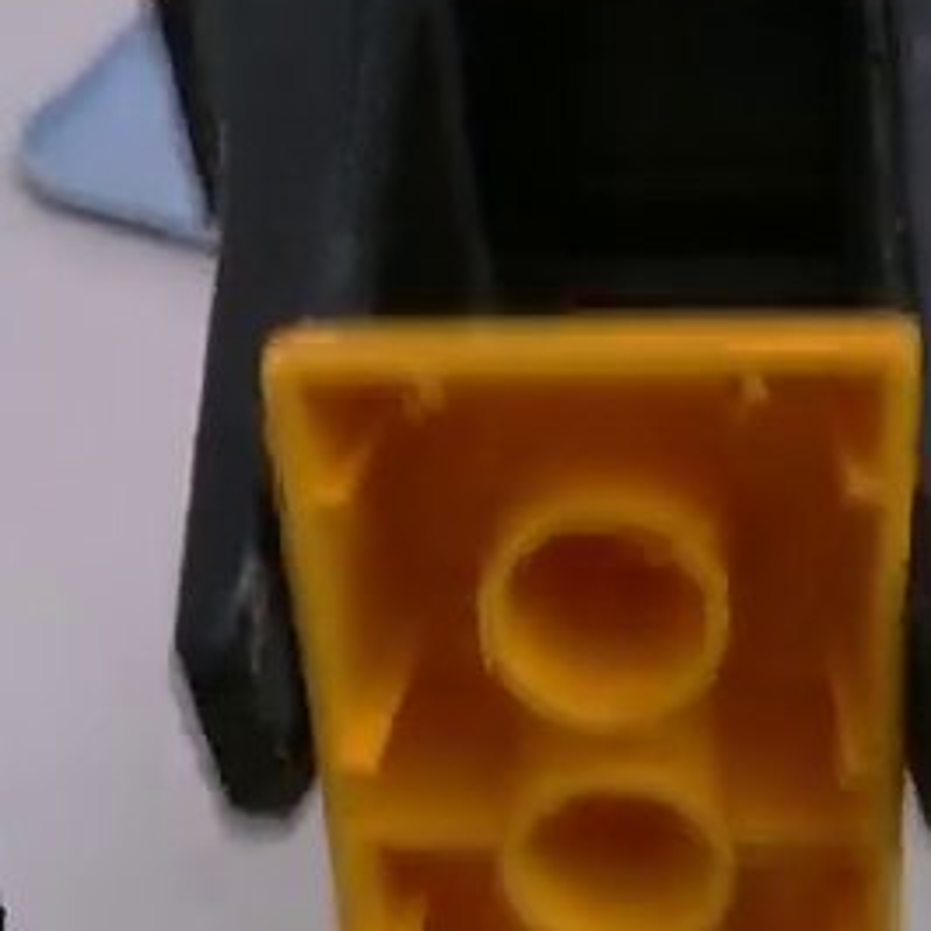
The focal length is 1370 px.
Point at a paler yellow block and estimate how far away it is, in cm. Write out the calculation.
Pixel: (596, 551)
Edges: (320, 749), (901, 749)
Size in pixels = 901 - 320 = 581 px
Real size ~ 3.0 cm
Depth = focal length * real size / size in pixels = 1370 * 3.0 / 581 = 7.1 cm
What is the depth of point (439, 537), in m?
0.07
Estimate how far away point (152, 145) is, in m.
0.53
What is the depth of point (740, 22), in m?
0.12
